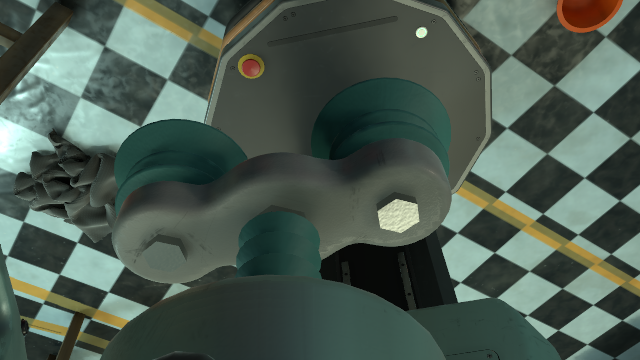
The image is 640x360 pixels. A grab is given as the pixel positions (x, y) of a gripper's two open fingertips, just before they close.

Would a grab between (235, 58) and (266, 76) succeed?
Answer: Yes

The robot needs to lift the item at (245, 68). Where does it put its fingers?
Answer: [[235, 69], [266, 64]]

